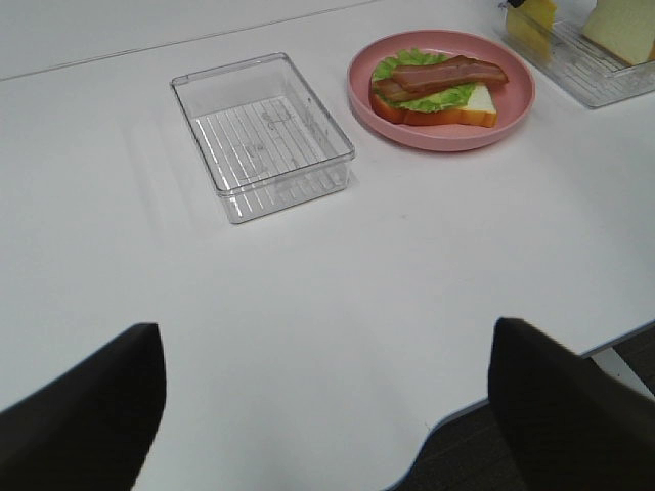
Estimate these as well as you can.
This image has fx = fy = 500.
Range to the surface at (163, 96)?
=> 60.2cm
Range to the surface at (182, 446)?
=> 34.2cm
Range to the surface at (275, 400)?
=> 36.3cm
Range to the surface at (225, 469)?
=> 33.3cm
Range to the surface at (519, 398)?
=> 10.6cm
